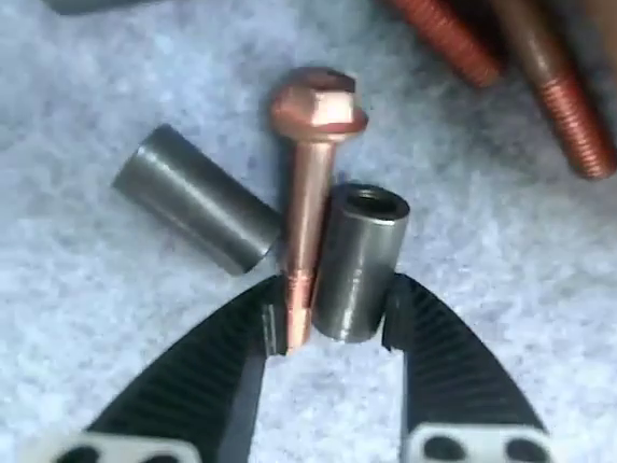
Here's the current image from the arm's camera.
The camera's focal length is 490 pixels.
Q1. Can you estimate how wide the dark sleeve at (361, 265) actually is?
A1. 20 mm.

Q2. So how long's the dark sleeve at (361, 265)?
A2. 42 mm.

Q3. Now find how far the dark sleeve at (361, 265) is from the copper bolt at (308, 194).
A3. 22 mm.

